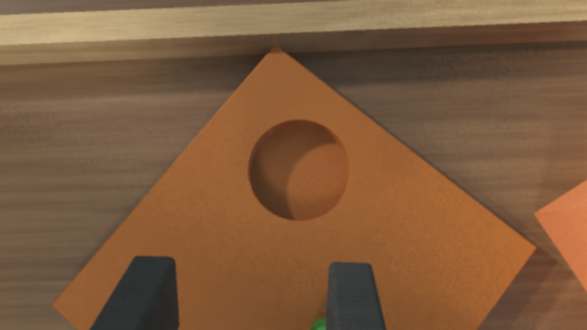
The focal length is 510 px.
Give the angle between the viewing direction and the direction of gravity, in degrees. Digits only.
9
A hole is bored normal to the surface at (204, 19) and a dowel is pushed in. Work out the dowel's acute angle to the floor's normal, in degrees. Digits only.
0
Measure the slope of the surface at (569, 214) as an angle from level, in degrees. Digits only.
90
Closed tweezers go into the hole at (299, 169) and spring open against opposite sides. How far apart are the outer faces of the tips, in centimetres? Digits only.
3.6
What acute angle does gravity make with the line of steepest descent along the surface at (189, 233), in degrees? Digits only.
90
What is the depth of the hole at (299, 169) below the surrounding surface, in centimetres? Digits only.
0.9
